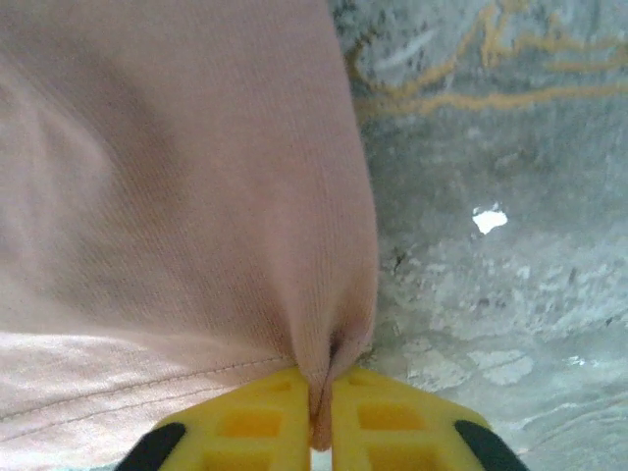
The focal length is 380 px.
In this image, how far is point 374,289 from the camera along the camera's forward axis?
7.6cm

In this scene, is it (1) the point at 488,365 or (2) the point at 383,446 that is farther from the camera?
(1) the point at 488,365

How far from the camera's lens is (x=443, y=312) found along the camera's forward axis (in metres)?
0.083

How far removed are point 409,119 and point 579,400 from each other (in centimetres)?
9.0

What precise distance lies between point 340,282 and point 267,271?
0.014m

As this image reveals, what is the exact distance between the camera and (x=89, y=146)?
0.206 feet

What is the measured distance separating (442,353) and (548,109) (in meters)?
0.056

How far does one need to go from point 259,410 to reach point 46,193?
5.5 centimetres

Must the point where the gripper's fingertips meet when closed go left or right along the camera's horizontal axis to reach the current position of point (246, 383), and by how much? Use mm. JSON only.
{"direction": "left", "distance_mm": 18}

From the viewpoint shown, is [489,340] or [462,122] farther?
[489,340]

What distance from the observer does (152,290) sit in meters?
0.076

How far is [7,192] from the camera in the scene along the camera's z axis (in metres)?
0.069

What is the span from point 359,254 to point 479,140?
0.028 meters

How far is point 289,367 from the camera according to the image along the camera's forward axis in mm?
87

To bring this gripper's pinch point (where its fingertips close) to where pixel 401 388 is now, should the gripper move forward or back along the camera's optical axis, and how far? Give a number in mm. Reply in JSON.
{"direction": "back", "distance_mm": 17}

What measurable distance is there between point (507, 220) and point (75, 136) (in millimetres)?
78

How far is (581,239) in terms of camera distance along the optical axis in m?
0.075

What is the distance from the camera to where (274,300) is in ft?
0.254

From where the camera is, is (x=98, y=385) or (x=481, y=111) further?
(x=98, y=385)

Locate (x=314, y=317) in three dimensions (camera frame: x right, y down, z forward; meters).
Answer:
(0.000, 0.016, 0.075)

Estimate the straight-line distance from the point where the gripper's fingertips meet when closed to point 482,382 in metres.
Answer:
0.041

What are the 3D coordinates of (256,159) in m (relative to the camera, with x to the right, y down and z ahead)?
(-0.010, -0.013, 0.065)

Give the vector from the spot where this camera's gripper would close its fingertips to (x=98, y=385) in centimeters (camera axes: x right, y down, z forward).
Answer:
(-5.6, 0.3, 0.3)

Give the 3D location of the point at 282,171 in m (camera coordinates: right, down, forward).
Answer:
(-0.006, -0.011, 0.064)

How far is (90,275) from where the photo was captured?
7.3 centimetres
